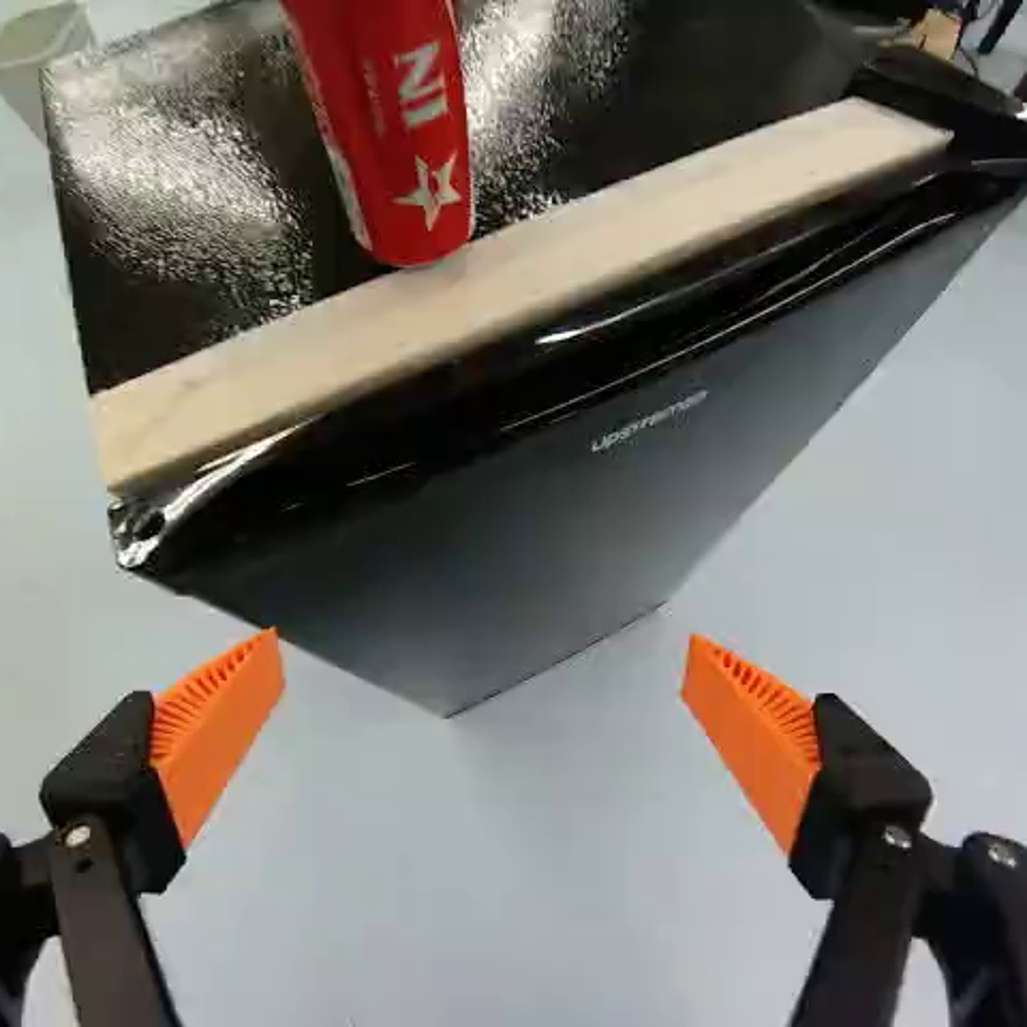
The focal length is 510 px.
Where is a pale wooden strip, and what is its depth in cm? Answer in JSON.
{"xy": [510, 292], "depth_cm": 22.6}
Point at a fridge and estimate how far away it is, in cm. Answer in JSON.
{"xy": [510, 501], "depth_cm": 28.1}
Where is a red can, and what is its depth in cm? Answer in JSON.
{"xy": [390, 140], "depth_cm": 19.3}
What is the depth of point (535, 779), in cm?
86.5
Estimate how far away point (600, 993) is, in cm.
74.1
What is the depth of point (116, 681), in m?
0.980
